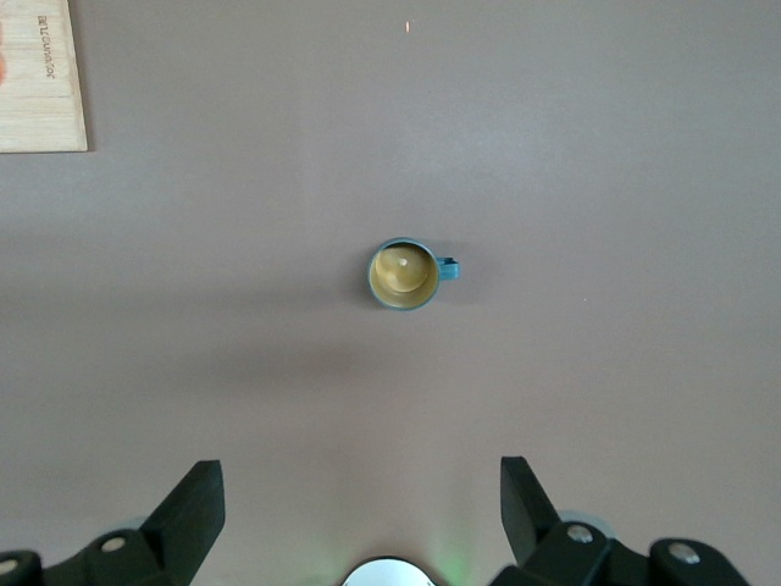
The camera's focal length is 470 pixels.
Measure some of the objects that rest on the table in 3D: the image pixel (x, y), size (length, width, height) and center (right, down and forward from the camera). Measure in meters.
1. blue mug: [403, 274]; [0.103, 0.089, 0.038]; [0.021, -0.027, 0.606] m

